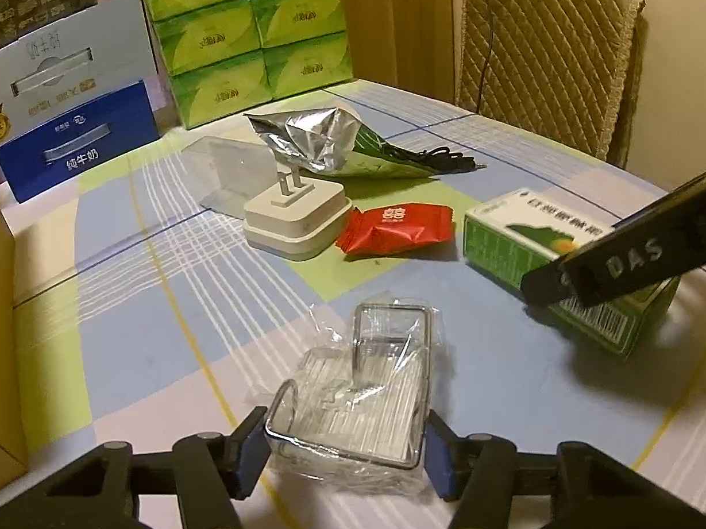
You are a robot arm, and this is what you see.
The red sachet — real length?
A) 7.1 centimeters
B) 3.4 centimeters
A) 7.1 centimeters
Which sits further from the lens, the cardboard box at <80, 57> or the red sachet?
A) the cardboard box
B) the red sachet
A) the cardboard box
